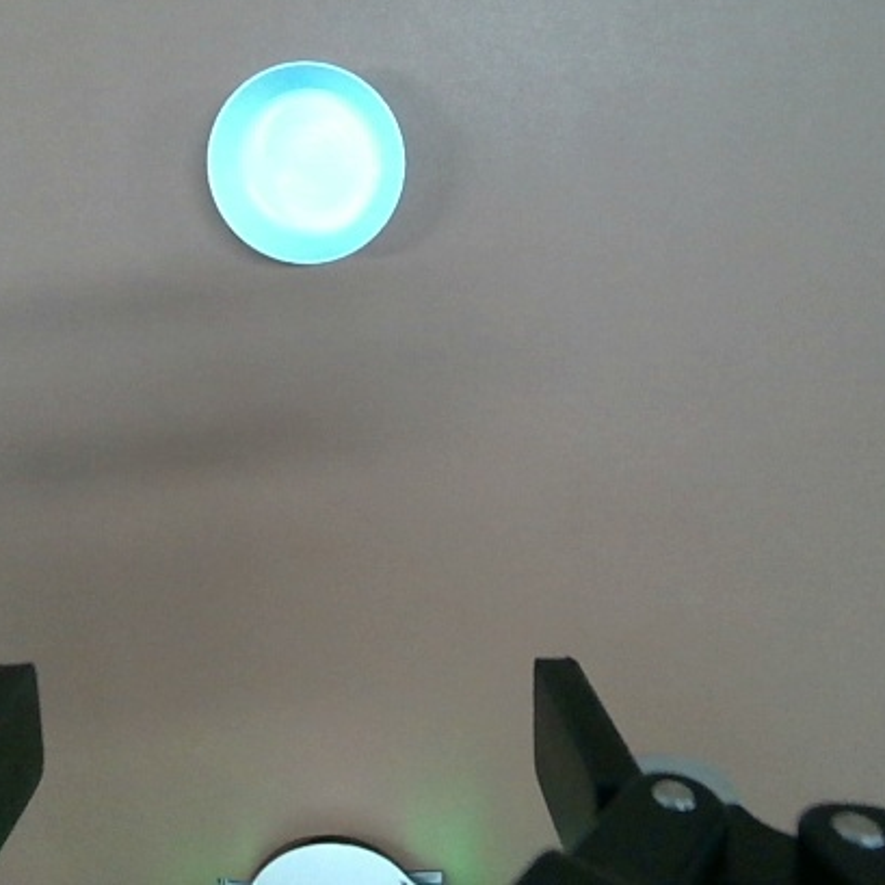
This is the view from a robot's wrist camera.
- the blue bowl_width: 126 mm.
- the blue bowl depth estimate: 542 mm.
